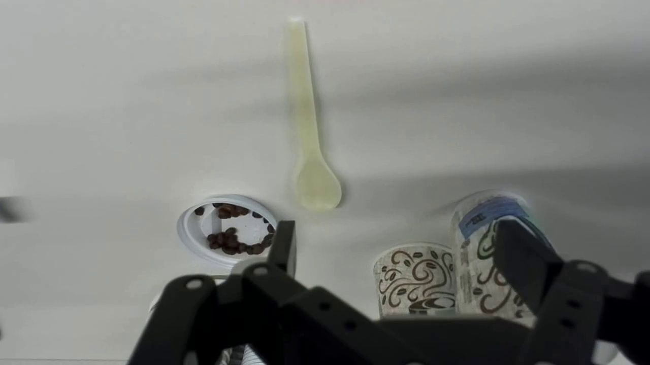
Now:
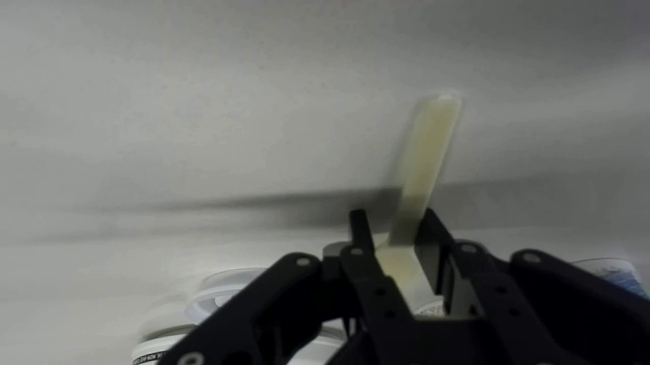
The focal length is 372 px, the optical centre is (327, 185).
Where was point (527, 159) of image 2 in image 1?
[373, 63]
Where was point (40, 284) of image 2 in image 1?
[91, 205]
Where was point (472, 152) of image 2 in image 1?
[332, 55]
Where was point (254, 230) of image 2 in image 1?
[220, 139]
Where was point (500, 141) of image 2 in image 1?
[346, 45]
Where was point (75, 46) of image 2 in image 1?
out of view
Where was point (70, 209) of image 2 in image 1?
[110, 114]
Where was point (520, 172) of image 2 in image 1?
[374, 75]
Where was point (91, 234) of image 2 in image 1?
[122, 142]
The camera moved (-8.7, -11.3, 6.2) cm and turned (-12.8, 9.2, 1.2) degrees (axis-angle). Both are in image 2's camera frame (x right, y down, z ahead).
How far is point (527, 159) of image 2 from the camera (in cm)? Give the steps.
In image 1: (373, 63)
Lens distortion: small
Corrected for the turn = (373, 63) rotated by (12.8, -9.2, -1.2) degrees = (311, -37)
Shift in x = 311 - 527 = -216 px
Pixels from centre = 311 - 327 = -16 px
Depth = (focal length · move right - pixels from centre · move ahead) / shift = (372 · (-8.7) - (-16) · 6.2) / (-216) = (-3236.4 - (-99.2)) / (-216) = -3137.2 / (-216) = 14.5 cm
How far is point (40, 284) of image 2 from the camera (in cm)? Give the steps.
In image 1: (91, 205)
Lens distortion: small
Corrected for the turn = (91, 205) rotated by (12.8, -9.2, -1.2) degrees = (-7, 125)
Shift in y = 125 - 284 = -159 px
Pixels from centre = 125 - 185 = -60 px
Depth = (focal length · move down - pixels from centre · move ahead) / shift = (372 · (-11.3) - (-60) · 6.2) / (-159) = (-4203.6 - (-372)) / (-159) = -3831.6 / (-159) = 24.1 cm
